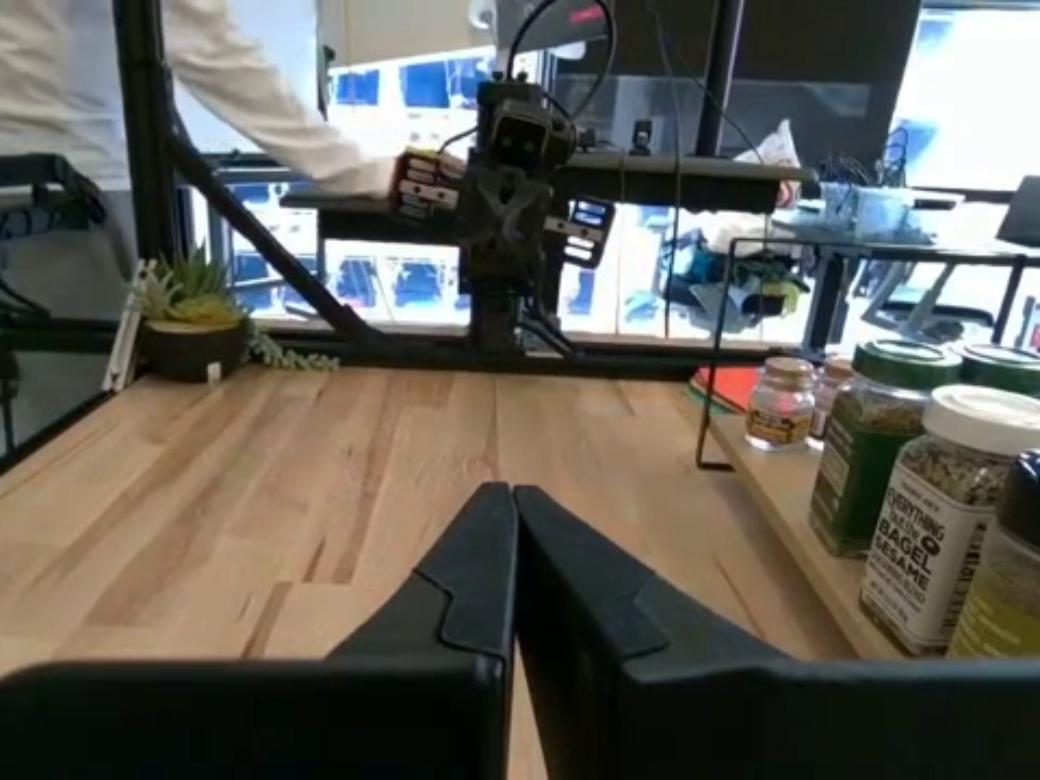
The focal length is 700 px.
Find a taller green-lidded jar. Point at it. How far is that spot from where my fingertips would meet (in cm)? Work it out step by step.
Where the fingertips would meet: pixel (514, 512), depth ≈ 10.9 cm
Taller green-lidded jar: pixel (902, 369), depth ≈ 32.4 cm
Forward = object depth - fingertip depth = 32.4 - 10.9 = 21.5 cm
Right of the fingertips ≈ 20.1 cm
Down from the fingertips ≈ -2.9 cm
Straight-line distance = √(forward² + right² + down²) = √(21.5² + 20.1² + (-2.9)²) = 29.6 cm
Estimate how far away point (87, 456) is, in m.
0.540
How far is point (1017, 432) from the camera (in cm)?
25.2
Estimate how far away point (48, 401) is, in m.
0.719
